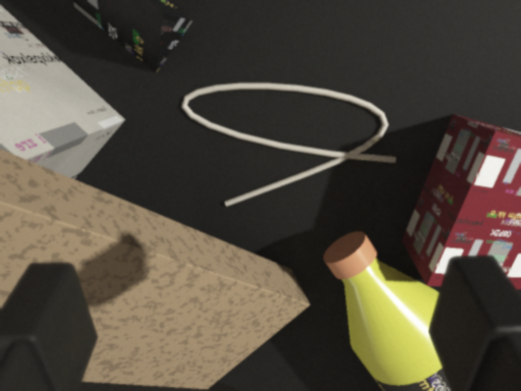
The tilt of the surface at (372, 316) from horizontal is 31 degrees.
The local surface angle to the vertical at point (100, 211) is 0 degrees.
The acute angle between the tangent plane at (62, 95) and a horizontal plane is 90 degrees.
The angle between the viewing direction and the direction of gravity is 19 degrees.
